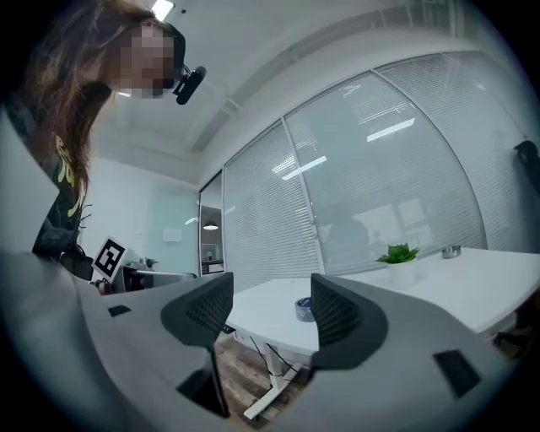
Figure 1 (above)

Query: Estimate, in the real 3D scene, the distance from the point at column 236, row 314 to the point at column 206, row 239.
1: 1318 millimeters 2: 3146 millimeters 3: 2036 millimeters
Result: 3
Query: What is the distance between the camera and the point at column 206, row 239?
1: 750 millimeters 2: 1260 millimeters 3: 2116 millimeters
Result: 3
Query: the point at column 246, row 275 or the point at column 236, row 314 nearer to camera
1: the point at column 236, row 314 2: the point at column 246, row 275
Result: 1
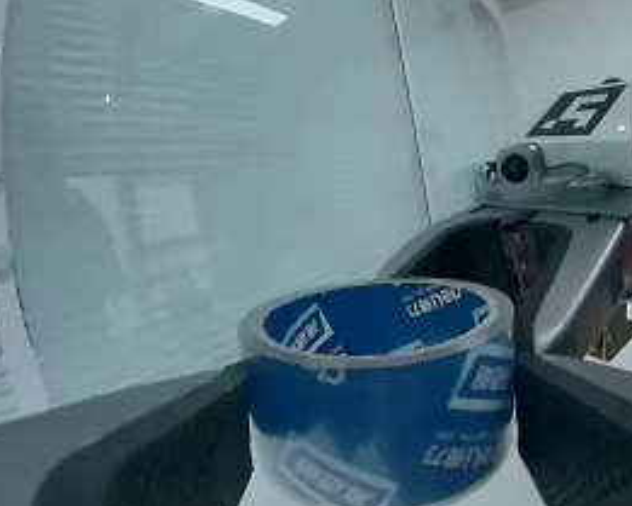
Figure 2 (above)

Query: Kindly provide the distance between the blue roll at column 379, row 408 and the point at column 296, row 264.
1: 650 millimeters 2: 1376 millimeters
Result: 1
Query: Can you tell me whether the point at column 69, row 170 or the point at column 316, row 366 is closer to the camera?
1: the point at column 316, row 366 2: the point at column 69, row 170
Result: 1
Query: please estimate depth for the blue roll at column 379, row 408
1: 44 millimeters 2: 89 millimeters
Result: 2
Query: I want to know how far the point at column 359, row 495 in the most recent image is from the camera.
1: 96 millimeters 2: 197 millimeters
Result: 1
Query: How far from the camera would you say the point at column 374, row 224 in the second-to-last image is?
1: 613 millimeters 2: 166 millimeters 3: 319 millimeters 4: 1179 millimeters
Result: 1
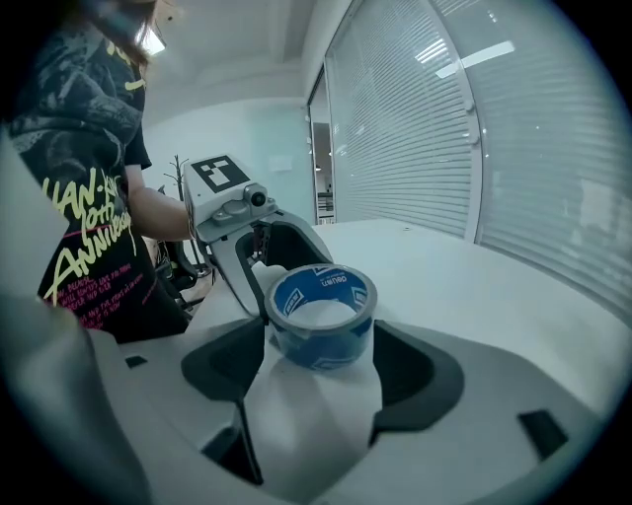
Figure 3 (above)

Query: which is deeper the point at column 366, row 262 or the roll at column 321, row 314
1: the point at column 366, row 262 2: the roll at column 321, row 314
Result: 1
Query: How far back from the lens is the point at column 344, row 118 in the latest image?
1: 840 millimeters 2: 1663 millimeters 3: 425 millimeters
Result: 1
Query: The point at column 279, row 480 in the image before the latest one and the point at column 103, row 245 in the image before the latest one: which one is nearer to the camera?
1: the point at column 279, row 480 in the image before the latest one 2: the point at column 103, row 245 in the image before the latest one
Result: 1
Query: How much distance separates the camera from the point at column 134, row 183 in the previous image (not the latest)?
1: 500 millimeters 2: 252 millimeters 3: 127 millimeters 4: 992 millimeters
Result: 1
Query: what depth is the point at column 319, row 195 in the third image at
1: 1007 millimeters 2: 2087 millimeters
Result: 2
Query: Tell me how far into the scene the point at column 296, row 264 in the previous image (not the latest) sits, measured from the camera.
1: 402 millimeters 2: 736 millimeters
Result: 2
